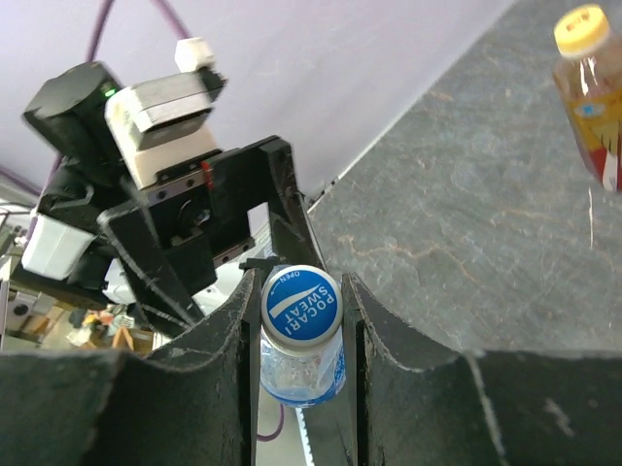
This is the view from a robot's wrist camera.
farther from camera: point (168, 240) or point (374, 55)?
Point (374, 55).

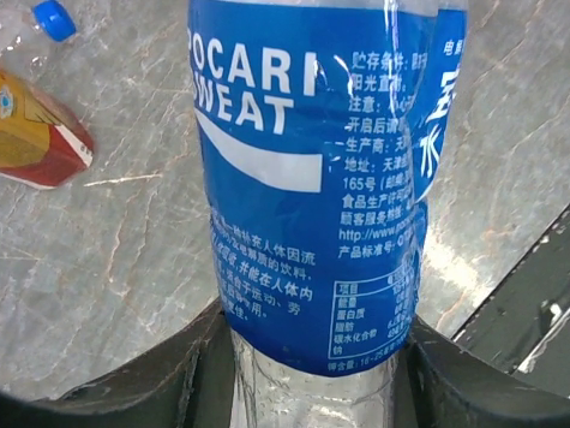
farther from camera: point (81, 227) or point (443, 416)?
Point (81, 227).

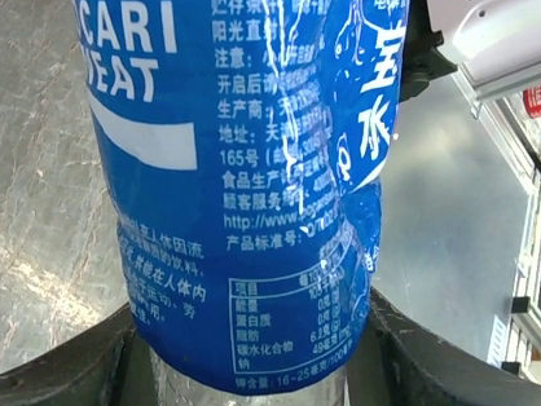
farther from camera: point (35, 296) or point (209, 230)?
Point (35, 296).

